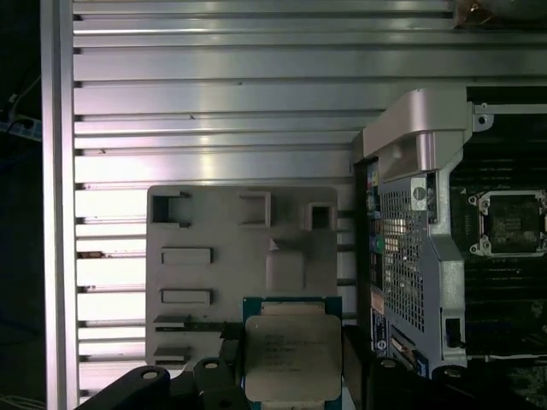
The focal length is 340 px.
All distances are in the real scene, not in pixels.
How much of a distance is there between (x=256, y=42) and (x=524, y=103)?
0.283m

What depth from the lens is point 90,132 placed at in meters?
0.392

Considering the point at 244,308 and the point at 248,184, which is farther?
the point at 248,184

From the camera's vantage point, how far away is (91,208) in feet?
1.277

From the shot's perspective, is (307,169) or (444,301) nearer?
(444,301)

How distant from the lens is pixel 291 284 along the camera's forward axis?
0.248 metres

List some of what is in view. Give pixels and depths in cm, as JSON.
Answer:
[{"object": "grey holder block", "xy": [240, 257], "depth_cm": 38.6}, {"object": "cpu", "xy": [291, 354], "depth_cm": 14.9}, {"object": "square metal-framed socket", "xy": [512, 224], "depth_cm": 38.0}]

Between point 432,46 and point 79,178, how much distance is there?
0.445 m

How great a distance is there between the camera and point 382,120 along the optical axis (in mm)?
286

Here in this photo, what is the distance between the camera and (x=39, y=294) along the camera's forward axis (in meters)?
1.177

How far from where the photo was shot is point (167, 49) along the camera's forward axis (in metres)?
0.394

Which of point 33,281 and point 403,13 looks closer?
point 403,13

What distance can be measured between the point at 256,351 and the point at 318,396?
0.034 metres

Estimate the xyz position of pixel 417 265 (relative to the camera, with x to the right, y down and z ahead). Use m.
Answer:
(0.112, 0.043, 0.261)

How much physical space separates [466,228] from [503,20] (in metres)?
0.255

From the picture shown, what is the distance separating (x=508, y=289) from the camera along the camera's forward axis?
38.0 cm

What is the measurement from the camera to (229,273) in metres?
0.385

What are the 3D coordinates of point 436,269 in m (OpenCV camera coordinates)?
(0.113, 0.041, 0.231)
